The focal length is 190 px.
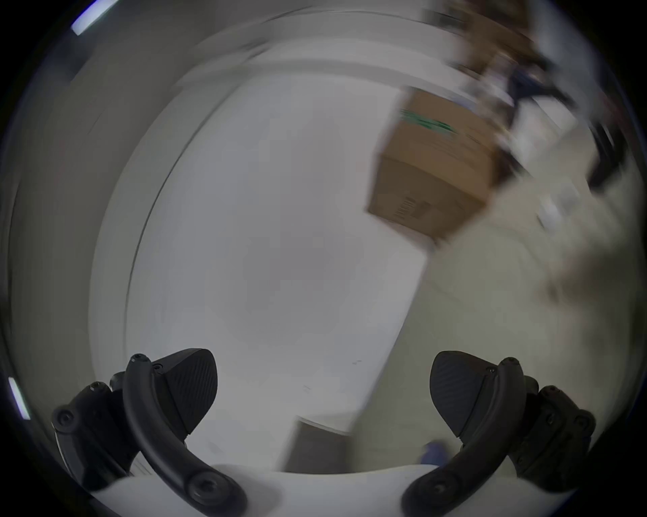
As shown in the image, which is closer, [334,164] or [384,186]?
[384,186]

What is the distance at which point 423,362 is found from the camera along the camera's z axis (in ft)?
2.06

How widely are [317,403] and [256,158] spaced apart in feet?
6.36

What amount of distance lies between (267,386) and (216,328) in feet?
1.92

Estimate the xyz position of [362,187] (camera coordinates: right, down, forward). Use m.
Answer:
(0.261, -0.488, 1.227)

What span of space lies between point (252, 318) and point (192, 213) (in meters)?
1.11

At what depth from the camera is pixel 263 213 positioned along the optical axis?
4.322 ft

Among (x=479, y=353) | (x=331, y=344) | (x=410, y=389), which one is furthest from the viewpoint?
(x=331, y=344)

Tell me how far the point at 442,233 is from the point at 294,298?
0.99 m

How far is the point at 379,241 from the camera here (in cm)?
116.7

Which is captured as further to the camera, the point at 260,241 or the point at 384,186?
the point at 260,241

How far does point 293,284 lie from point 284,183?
2.412 ft

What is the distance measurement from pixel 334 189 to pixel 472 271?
3.271 feet

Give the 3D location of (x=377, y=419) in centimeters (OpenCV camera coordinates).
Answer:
(28.2, 84.7, 74.9)

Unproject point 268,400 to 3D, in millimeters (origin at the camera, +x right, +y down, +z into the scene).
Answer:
(-409, 1042, 1126)

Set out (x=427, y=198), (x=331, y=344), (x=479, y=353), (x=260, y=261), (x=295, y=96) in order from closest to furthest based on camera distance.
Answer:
(x=479, y=353)
(x=427, y=198)
(x=331, y=344)
(x=260, y=261)
(x=295, y=96)

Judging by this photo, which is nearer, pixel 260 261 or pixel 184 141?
pixel 260 261

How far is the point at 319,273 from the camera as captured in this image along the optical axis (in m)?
1.20

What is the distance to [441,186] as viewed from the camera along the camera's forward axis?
24.49 inches

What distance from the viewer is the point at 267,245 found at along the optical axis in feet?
4.20

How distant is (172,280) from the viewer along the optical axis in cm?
140.1

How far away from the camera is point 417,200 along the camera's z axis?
80.9 centimetres

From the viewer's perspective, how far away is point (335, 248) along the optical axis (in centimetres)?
120.4
